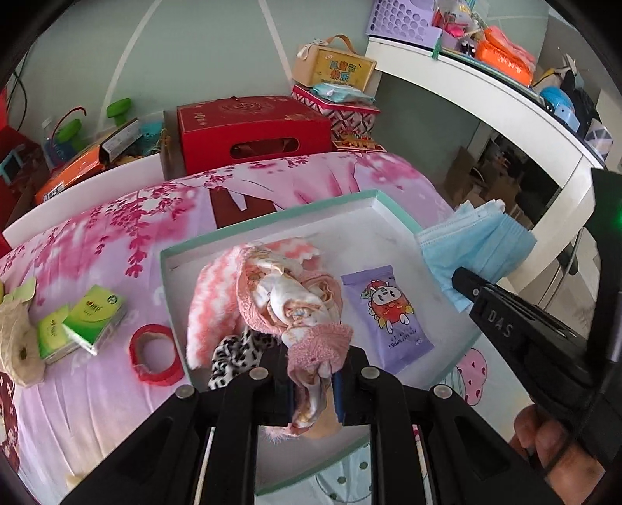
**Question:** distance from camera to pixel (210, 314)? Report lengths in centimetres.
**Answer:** 15.7

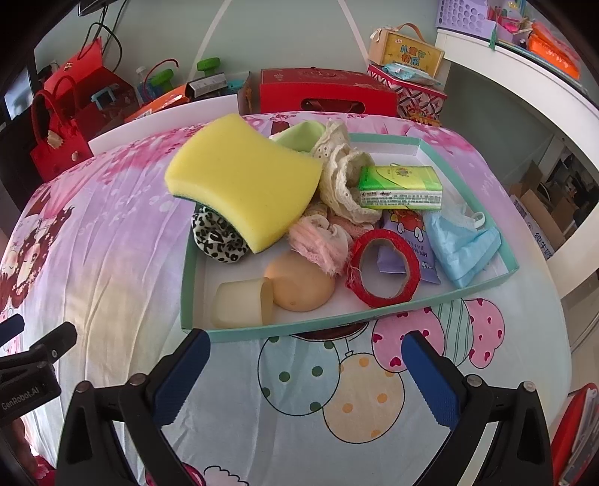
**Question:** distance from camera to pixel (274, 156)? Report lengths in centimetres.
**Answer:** 13.9

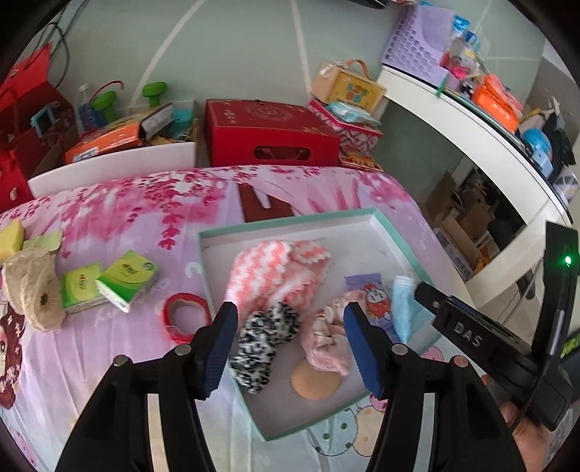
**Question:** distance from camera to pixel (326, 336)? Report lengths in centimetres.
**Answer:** 19.7

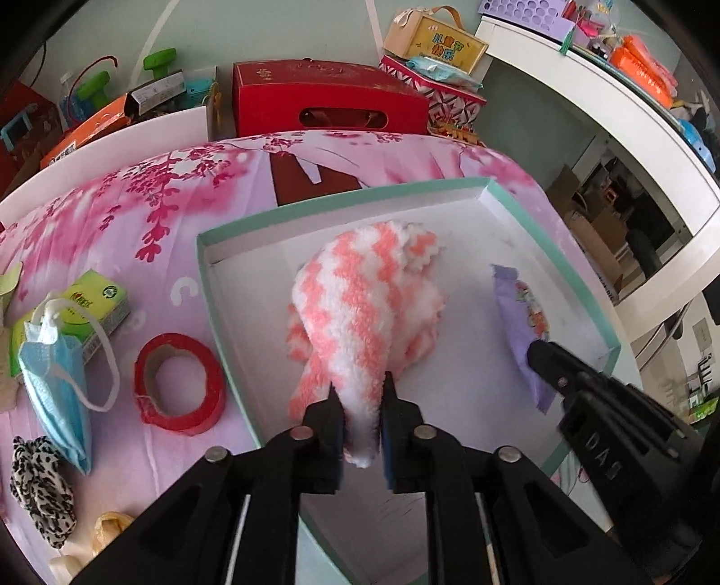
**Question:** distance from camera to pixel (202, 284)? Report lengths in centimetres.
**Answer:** 13.3

